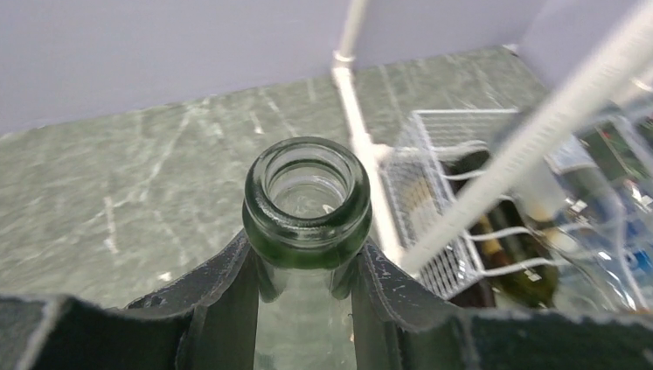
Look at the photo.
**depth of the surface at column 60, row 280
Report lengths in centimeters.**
41.3 centimeters

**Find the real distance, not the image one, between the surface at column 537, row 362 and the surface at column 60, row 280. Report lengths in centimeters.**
50.2 centimeters

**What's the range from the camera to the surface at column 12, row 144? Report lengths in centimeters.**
49.4 centimeters

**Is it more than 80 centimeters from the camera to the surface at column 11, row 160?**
No

